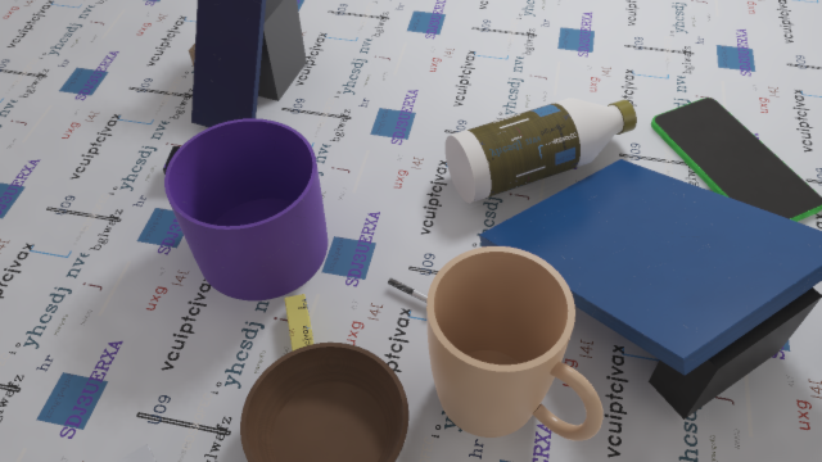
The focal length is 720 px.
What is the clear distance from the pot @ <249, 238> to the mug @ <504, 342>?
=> approx. 12.6 cm
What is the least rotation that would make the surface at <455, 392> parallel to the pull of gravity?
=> approx. 3 degrees
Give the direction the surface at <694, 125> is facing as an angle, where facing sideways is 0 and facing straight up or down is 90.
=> approx. 90 degrees
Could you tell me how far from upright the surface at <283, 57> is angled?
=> approx. 0 degrees
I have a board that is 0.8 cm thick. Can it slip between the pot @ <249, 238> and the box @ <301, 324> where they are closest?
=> yes
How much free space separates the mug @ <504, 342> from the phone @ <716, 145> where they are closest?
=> approx. 23.7 cm
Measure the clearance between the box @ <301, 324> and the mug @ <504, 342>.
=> approx. 9.0 cm
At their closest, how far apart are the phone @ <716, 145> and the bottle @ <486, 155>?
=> approx. 3.6 cm
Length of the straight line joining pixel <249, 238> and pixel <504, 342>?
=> approx. 20.2 cm
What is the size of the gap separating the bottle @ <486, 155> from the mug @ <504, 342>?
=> approx. 12.3 cm
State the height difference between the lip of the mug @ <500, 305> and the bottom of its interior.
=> approx. 11.5 cm
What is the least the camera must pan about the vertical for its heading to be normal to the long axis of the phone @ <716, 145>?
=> approx. 65 degrees
